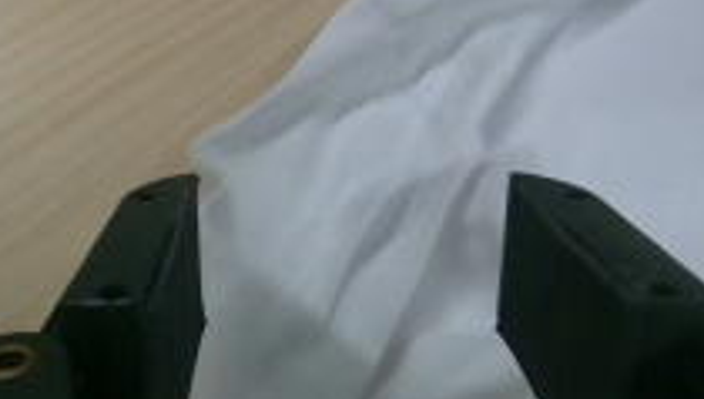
Which is the more faraway one, the white T-shirt located at (655, 112) or the surface at (219, 363)? white T-shirt located at (655, 112)
Which is the more faraway one, the surface at (65, 176) or the surface at (129, 373)? surface at (65, 176)
Roughly how far is the white T-shirt located at (655, 112) from the surface at (58, 125) in the actual scene in cm? Leave out the unit. 15.6
Please tell me the depth of the surface at (58, 125) as seen from the camera. I need it in cm. Leave out the unit. 18.5
Tell me the distance from the viewpoint to the surface at (340, 145). I need it in cm. Leave out the unit. 18.5
How far is the surface at (129, 373) located from the surface at (21, 273) in cm? Leave out the unit. 10.6
Find the depth of the surface at (21, 273). I need it in cm. Leave out the unit. 16.3
